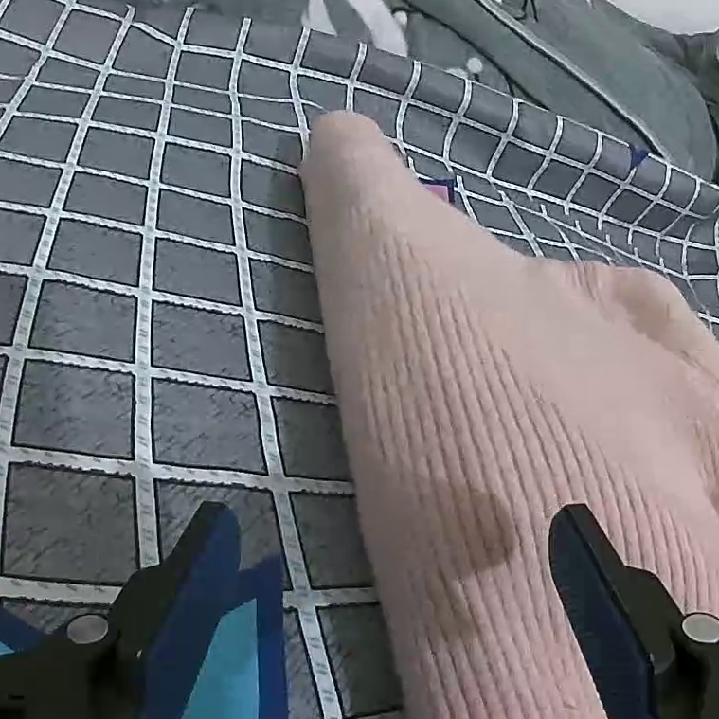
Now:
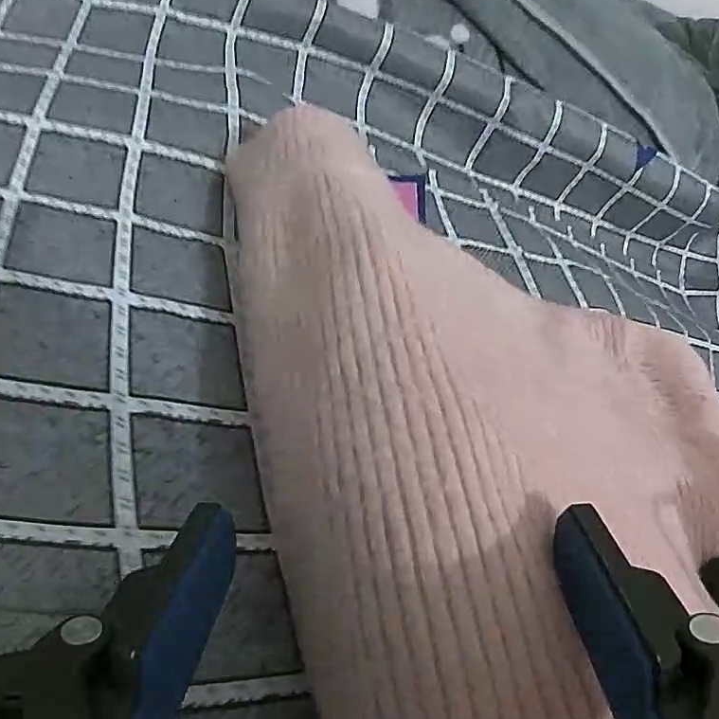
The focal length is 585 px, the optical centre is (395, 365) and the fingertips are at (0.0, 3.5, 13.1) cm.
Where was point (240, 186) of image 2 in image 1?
[313, 186]
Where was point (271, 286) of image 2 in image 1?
[339, 265]
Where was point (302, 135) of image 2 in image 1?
[355, 150]
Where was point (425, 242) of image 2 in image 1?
[456, 231]
